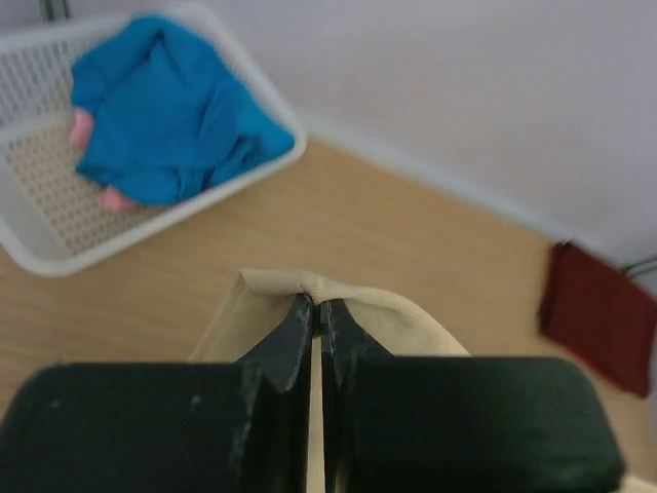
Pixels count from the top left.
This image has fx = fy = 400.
### Please report the distance between the lens and the spot at (296, 163).
64 cm

### Say which is more distant from the camera: the spot at (273, 214) or the spot at (504, 408).
The spot at (273, 214)

### Camera distance of the spot at (382, 418)?
3 cm

